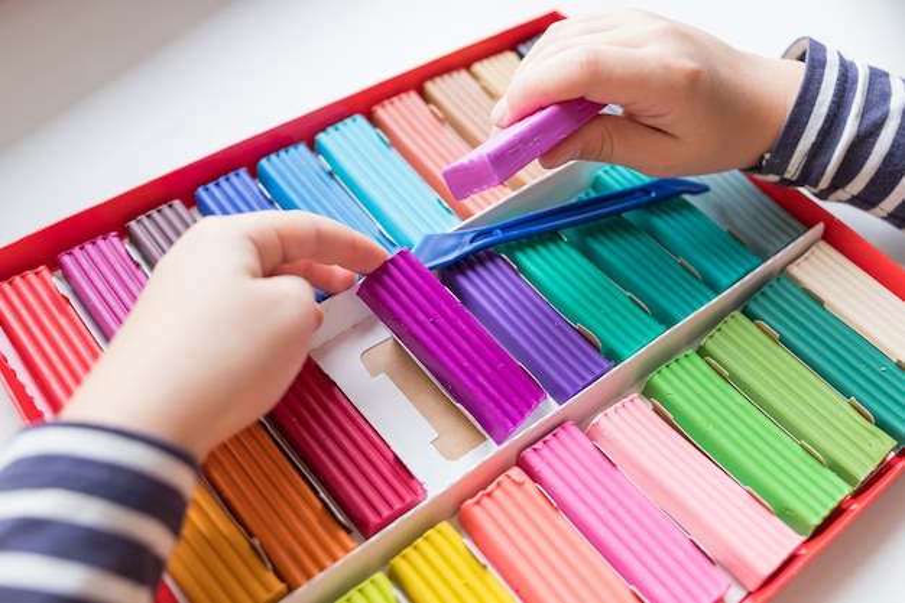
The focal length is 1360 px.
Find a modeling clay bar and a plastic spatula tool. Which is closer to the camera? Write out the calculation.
Modeling clay bar: at (694, 490), depth ≈ 42.6 cm
Plastic spatula tool: at (548, 221), depth ≈ 48.0 cm
Depths: 42.6 < 48.0
Answer: modeling clay bar
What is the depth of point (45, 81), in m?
0.51
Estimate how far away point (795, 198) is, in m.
0.50
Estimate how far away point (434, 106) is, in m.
0.52
